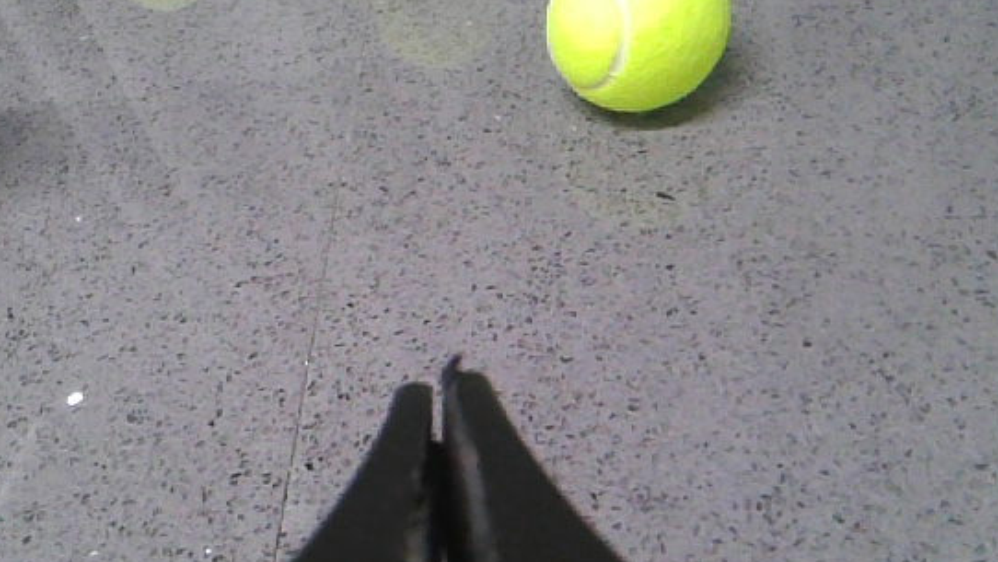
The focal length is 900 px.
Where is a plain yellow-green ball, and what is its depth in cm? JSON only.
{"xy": [639, 8], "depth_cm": 31.7}
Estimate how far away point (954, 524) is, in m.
0.228
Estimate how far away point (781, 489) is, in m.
0.241
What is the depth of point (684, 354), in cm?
27.5
